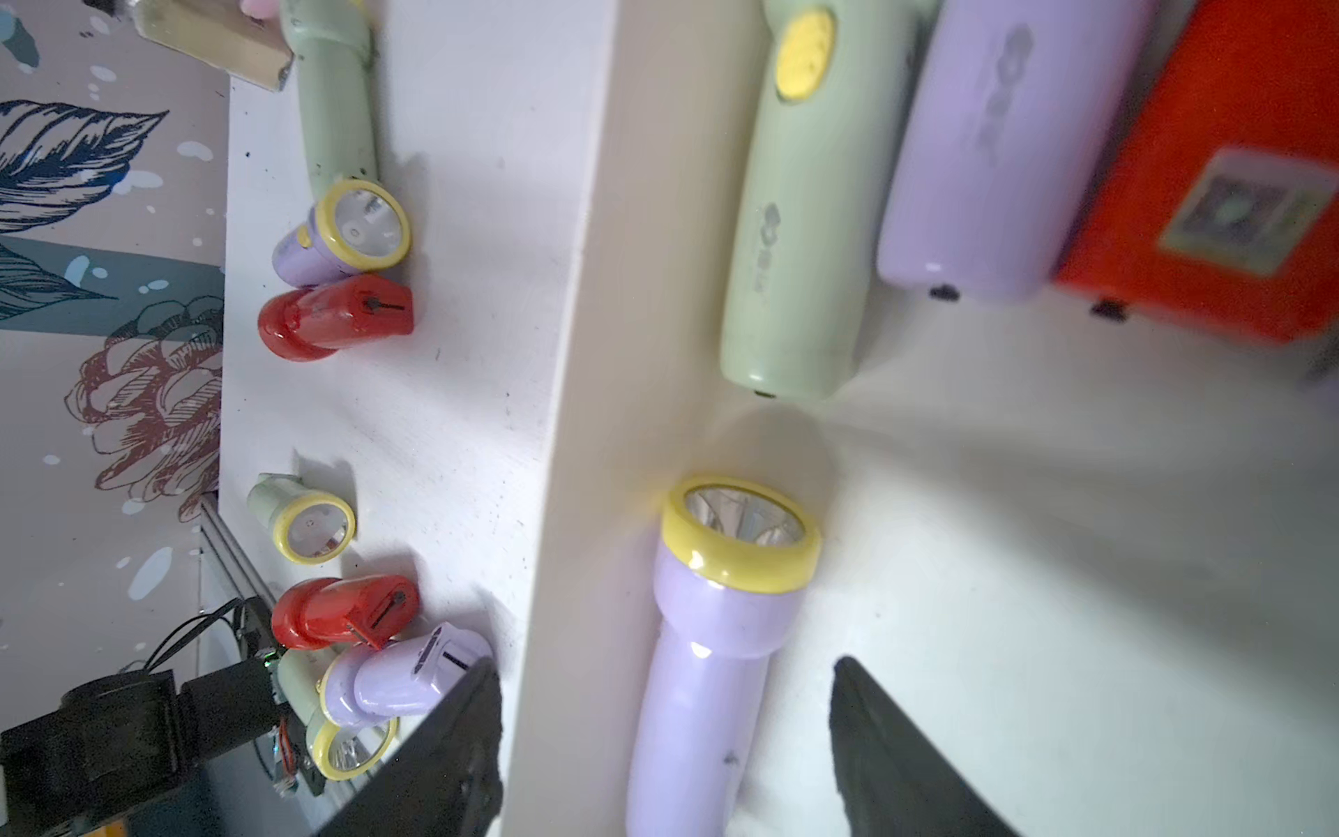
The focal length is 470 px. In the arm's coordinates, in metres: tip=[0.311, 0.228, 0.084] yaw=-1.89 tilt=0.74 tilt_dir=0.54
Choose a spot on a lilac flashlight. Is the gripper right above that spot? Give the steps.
Lilac flashlight: at (695, 653)
Going straight down, the gripper lands at: (741, 623)
Error right in the image: about -0.016 m
Error up in the image: about -0.014 m
Image right, in the arm's axes = (cos(yaw), sin(yaw)) = (cos(-1.89), sin(-1.89)) = (-0.314, -0.949)
Image up, in the arm's axes = (-sin(yaw), cos(yaw)) = (0.949, -0.314)
Move = error right * image right + error up * image up = -0.016 * (-0.314, -0.949) + (-0.014) * (0.949, -0.314) = (-0.008, 0.020) m
Goal = tip + move = (0.311, 0.228) + (-0.008, 0.020) = (0.303, 0.248) m
Distance to move = sqrt((-0.008)^2 + 0.020^2) = 0.022 m
Lined up (within 0.02 m)? 0.022 >= 0.02, so no
